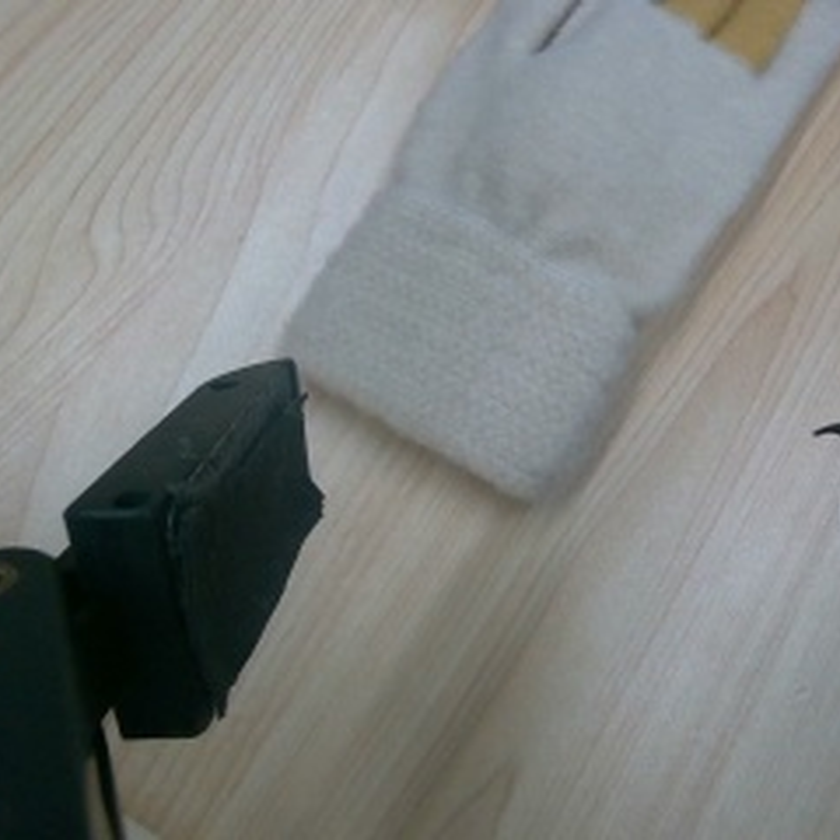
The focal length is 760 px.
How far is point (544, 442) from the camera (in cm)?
17.3
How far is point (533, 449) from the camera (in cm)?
17.2
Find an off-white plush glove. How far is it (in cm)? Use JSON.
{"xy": [596, 131], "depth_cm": 19.1}
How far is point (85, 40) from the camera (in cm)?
21.0
